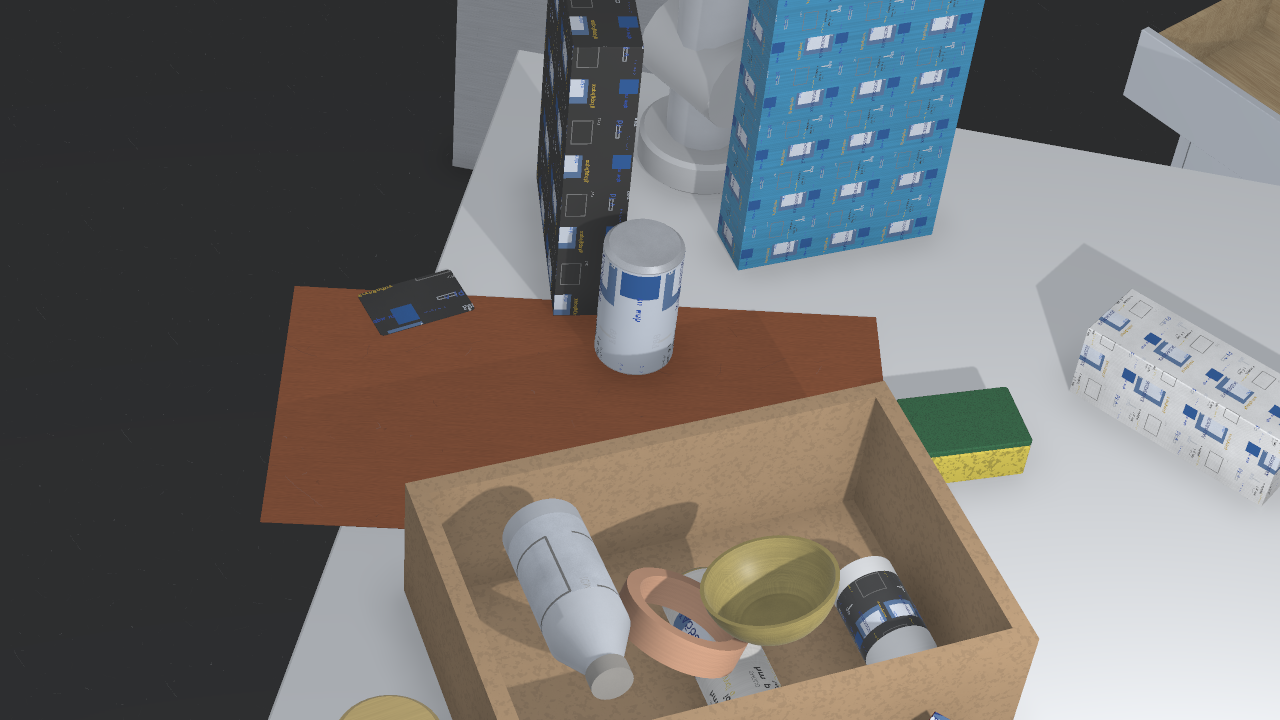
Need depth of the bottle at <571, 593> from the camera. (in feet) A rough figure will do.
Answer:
Maybe 5 ft.
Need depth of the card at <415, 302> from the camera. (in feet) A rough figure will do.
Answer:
Maybe 6 ft.
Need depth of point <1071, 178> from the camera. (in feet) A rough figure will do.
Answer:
Maybe 7 ft.
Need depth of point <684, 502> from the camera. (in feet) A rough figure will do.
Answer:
Maybe 6 ft.
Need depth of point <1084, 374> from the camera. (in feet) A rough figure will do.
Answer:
Maybe 6 ft.
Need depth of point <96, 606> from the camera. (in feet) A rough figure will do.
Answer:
Maybe 9 ft.
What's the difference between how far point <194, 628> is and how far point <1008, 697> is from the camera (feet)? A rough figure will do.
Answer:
Close to 4 ft.
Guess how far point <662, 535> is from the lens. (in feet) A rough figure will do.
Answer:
Roughly 6 ft from the viewpoint.
